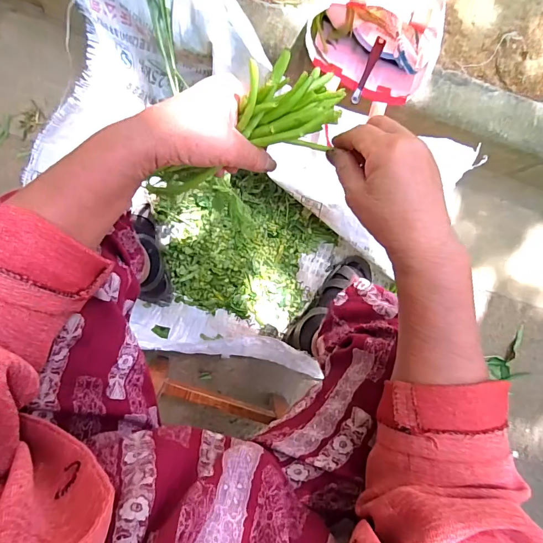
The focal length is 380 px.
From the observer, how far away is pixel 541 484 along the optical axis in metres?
0.846

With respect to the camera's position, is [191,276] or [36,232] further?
[191,276]

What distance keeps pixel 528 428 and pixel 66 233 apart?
3.273ft

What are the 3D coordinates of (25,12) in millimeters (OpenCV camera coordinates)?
(-472, -496, 739)

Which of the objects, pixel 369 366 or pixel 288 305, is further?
pixel 288 305

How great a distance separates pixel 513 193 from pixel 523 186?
0.027 meters

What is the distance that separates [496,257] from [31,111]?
0.993m

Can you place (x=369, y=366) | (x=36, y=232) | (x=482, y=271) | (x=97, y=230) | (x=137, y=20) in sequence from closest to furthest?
(x=36, y=232) → (x=97, y=230) → (x=369, y=366) → (x=137, y=20) → (x=482, y=271)

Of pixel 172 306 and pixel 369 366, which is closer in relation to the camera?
pixel 369 366

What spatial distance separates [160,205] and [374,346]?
1.738ft

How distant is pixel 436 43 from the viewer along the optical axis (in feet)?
2.046

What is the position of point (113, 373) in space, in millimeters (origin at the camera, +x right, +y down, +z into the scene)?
(-155, 100, 377)

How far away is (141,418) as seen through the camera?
0.396 metres

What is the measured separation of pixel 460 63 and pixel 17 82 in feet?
2.840

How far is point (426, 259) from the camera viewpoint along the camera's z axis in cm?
27.6

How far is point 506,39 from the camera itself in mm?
778

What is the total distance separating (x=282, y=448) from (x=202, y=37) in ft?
2.107

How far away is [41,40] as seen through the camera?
0.736m

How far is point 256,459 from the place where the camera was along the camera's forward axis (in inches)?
12.25

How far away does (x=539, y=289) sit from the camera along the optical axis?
2.820ft

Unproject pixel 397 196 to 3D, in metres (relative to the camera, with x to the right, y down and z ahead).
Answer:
(0.090, -0.054, 0.274)

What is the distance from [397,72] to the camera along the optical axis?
677mm

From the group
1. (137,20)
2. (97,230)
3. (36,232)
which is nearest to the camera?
(36,232)
